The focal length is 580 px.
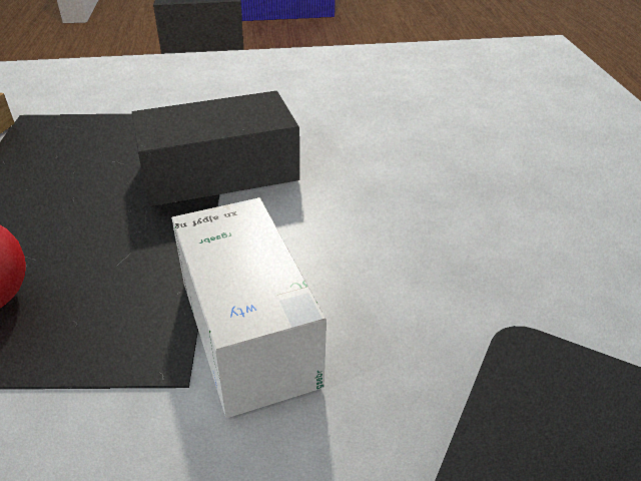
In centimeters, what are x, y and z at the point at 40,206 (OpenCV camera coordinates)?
(-26.8, -3.2, 54.0)

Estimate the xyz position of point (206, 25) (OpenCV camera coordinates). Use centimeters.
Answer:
(-40.3, -76.2, 202.9)

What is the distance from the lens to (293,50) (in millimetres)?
838

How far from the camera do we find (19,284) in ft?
1.407

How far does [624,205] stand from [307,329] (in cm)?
37.4

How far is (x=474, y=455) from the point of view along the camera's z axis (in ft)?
1.149

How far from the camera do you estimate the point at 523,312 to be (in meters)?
0.454

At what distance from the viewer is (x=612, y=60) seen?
95.81 inches

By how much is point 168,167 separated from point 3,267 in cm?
17.0

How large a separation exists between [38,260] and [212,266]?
19.9cm

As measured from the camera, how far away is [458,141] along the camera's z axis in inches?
25.48

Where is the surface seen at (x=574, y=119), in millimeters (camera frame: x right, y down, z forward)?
(294, -140, 688)

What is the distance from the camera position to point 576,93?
74.0 cm

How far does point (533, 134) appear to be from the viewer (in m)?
0.661

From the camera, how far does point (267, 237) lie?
403 mm
